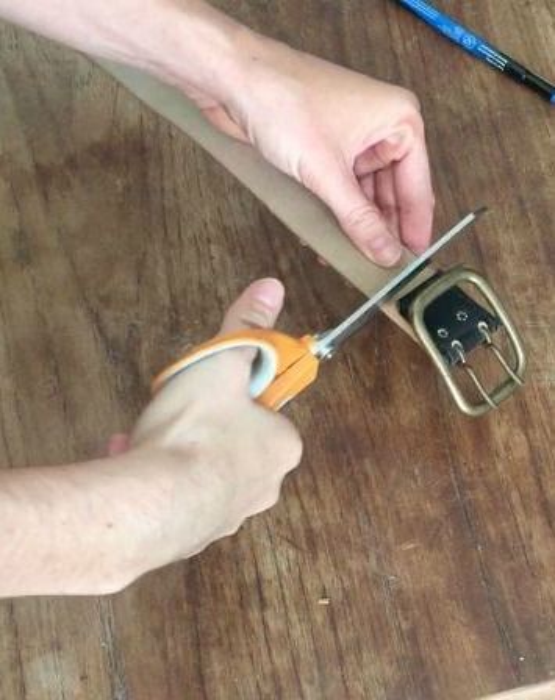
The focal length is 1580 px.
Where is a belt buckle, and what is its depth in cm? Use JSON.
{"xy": [458, 349], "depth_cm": 74.1}
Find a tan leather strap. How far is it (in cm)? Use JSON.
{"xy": [264, 186], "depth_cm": 80.6}
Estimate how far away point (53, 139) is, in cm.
84.0
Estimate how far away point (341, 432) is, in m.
0.774
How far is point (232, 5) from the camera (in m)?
0.878
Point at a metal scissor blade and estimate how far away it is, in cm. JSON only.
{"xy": [386, 291], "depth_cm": 75.6}
